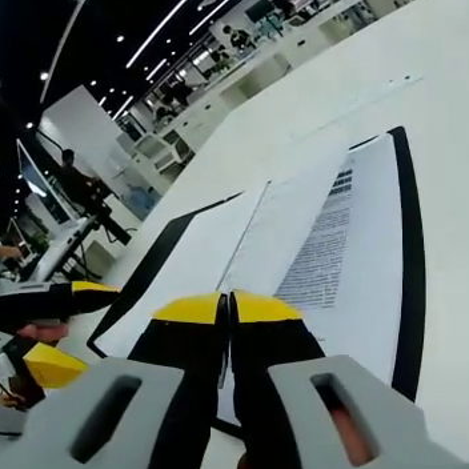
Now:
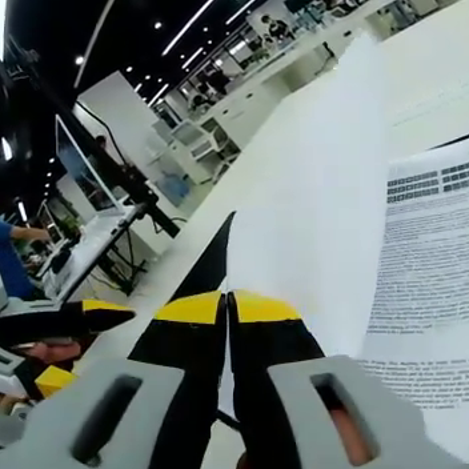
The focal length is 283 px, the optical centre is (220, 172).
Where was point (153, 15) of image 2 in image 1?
[116, 28]
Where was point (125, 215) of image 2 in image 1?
[79, 226]
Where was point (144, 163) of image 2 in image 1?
[109, 176]
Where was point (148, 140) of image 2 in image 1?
[112, 153]
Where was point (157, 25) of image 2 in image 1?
[120, 39]
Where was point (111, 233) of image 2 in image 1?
[67, 243]
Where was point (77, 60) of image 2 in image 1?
[43, 76]
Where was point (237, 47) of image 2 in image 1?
[201, 57]
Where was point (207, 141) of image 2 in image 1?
[169, 153]
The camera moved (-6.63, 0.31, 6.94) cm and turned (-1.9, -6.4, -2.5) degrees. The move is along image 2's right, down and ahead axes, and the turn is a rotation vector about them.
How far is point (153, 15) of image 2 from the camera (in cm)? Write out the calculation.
Match in image 1: (116, 28)
Lens distortion: too large to triangulate
Depth ≈ 420.3 cm
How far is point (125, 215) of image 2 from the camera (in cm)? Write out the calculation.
Match in image 1: (79, 226)
Lens distortion: too large to triangulate
Depth ≈ 52.8 cm
